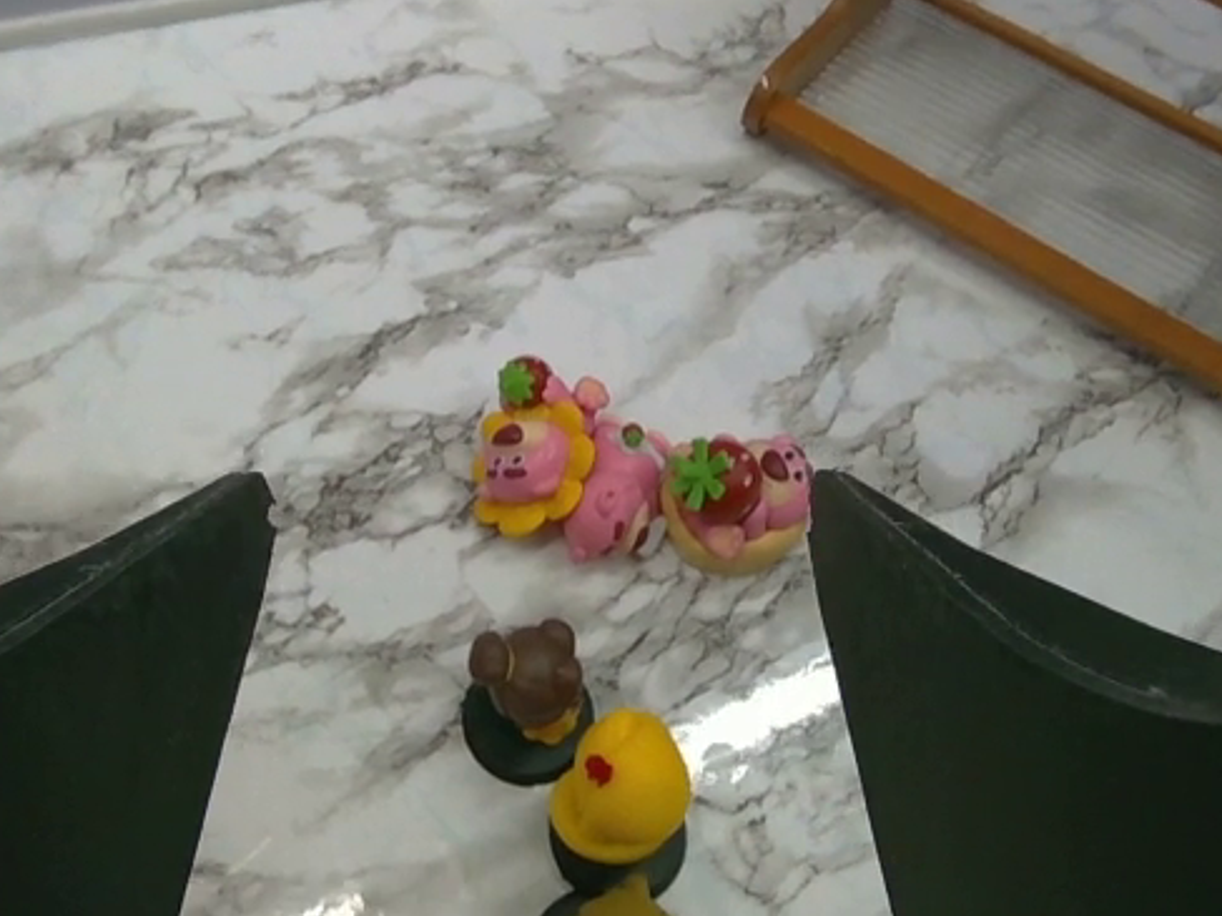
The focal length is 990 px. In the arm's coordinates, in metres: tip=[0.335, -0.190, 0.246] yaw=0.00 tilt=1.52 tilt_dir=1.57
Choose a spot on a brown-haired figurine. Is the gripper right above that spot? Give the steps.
Brown-haired figurine: at (528, 706)
Spot straight below the gripper: (468, 829)
Error right in the picture ~ 0.015 m
Error up in the picture ~ 0.026 m
Picture right, in the arm's axes = (cos(yaw), sin(yaw)) = (cos(0.00), sin(0.00)) = (1.000, 0.000)
Picture up, in the arm's axes = (-sin(yaw), cos(yaw)) = (0.000, 1.000)
Move = error right * picture right + error up * picture up = 0.015 * (1.000, 0.000) + 0.026 * (0.000, 1.000) = (0.015, 0.026) m
Target = tip + move = (0.335, -0.190) + (0.015, 0.026) = (0.350, -0.164) m
Distance to move = sqrt(0.015**2 + 0.026**2) = 0.030 m
Lined up (within 0.02 m)? 0.030 >= 0.02, so no
